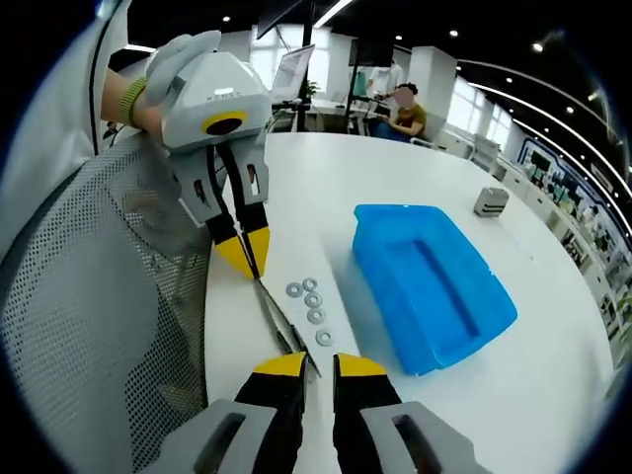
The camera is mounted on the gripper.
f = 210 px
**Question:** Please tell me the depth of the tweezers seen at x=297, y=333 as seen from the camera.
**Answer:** Roughly 15.7 centimeters.

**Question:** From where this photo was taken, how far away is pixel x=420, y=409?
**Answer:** Roughly 4.8 centimeters.

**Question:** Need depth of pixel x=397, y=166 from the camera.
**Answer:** Roughly 47.9 centimeters.

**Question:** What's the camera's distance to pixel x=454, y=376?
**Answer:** Roughly 13.3 centimeters.

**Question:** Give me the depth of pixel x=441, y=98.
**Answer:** Roughly 241.5 centimeters.

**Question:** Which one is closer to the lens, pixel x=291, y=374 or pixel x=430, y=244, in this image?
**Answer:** Pixel x=291, y=374.

